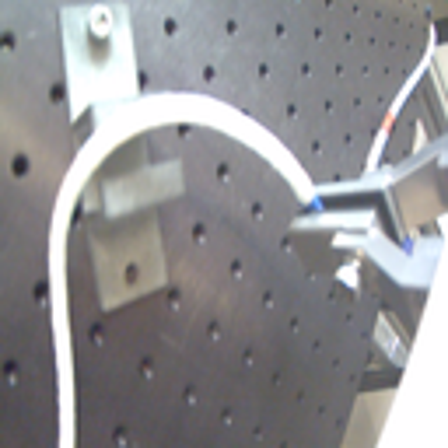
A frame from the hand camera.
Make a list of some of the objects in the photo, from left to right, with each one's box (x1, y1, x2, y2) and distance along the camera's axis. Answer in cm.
1. metal bracket: [60, 4, 186, 312]; 12.4 cm
2. metal screw: [88, 4, 112, 42]; 12.2 cm

